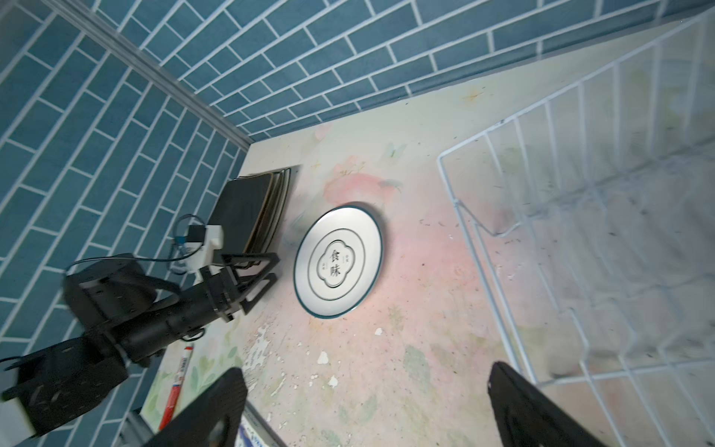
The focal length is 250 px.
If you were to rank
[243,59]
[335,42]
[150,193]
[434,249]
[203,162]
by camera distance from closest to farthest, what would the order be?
1. [434,249]
2. [335,42]
3. [243,59]
4. [150,193]
5. [203,162]

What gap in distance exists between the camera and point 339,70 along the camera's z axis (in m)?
0.506

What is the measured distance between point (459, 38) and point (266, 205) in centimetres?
44.6

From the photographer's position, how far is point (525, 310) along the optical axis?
273mm

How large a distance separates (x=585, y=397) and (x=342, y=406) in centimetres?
26.9

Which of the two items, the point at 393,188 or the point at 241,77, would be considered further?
the point at 241,77

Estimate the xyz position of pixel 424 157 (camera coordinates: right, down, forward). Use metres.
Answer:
(0.101, -0.119, 0.418)

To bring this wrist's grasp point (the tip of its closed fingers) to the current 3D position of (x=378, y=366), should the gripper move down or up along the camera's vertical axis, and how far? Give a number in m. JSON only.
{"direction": "down", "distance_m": 0.114}

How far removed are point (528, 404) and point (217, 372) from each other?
576 millimetres

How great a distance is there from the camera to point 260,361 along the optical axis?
0.446 metres

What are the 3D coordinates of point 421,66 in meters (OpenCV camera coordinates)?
(0.106, -0.285, 0.457)

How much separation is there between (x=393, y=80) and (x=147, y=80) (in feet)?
2.017

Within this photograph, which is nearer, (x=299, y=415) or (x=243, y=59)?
(x=299, y=415)

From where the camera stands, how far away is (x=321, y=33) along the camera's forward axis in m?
0.448

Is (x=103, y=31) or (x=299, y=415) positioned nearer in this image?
(x=299, y=415)

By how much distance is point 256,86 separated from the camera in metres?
0.602

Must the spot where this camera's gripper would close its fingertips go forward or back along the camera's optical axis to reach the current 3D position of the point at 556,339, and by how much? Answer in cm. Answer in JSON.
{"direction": "forward", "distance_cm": 15.7}

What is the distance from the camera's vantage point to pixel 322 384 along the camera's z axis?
368mm

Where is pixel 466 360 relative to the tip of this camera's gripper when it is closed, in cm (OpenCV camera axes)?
(11.7, 8.3, 19.1)

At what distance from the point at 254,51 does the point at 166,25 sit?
0.611 feet

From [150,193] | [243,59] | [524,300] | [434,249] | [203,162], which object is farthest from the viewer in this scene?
[203,162]

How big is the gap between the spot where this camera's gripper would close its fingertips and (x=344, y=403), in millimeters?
296

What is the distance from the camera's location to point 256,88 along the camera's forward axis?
0.609 meters

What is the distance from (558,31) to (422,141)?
22.8 centimetres

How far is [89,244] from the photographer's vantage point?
21.58 inches

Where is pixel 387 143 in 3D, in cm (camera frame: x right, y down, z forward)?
(4.6, -16.0, 47.6)

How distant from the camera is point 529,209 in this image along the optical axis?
0.307 m
